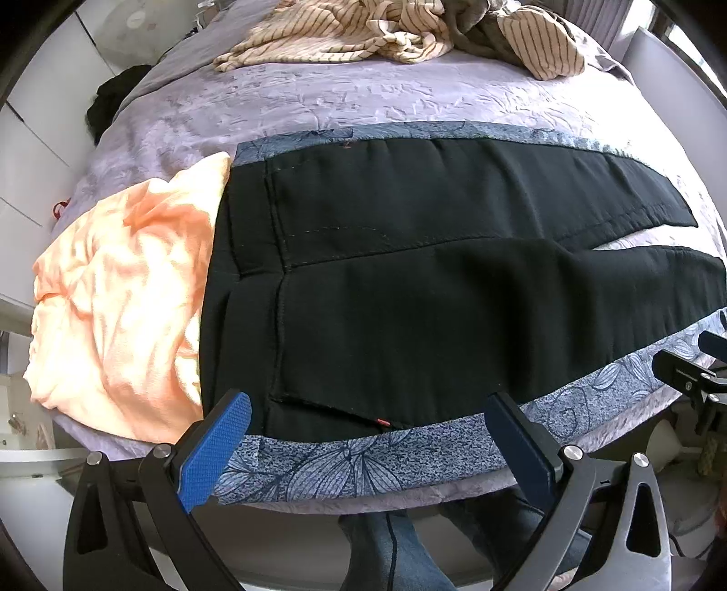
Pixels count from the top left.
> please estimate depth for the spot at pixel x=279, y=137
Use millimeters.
286 mm
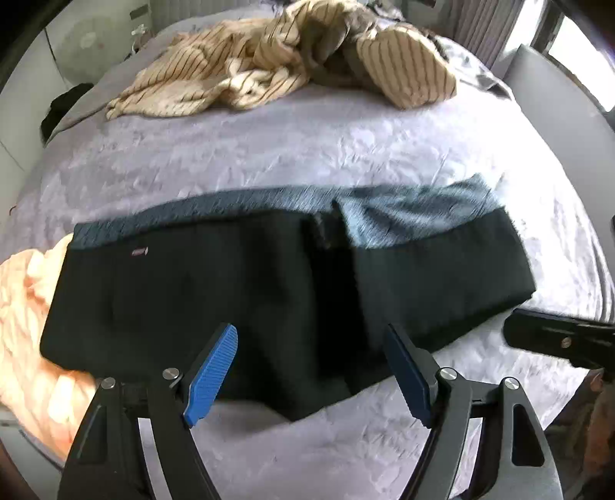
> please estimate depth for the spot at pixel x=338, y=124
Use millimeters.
310 mm
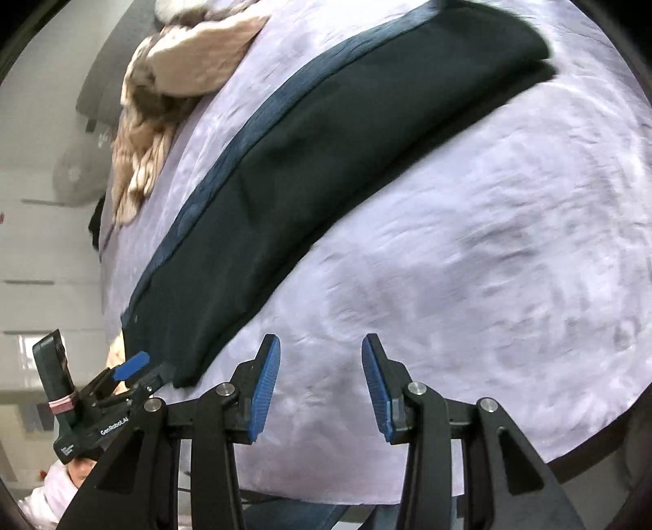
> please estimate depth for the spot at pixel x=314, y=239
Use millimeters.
187 mm
